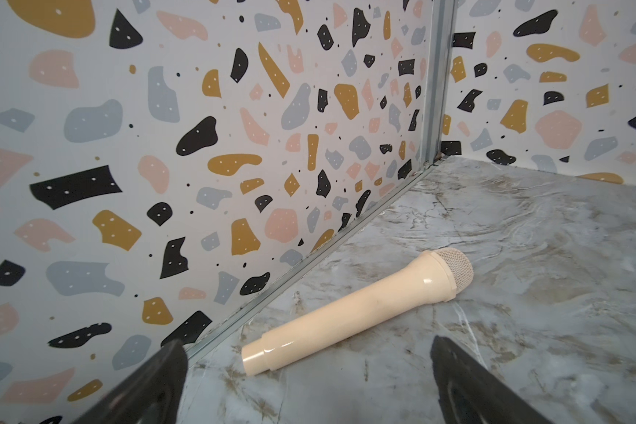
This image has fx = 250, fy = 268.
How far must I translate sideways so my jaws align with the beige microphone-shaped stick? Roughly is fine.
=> Right by 4 cm
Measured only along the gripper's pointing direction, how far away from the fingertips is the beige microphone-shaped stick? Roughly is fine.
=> 10 cm
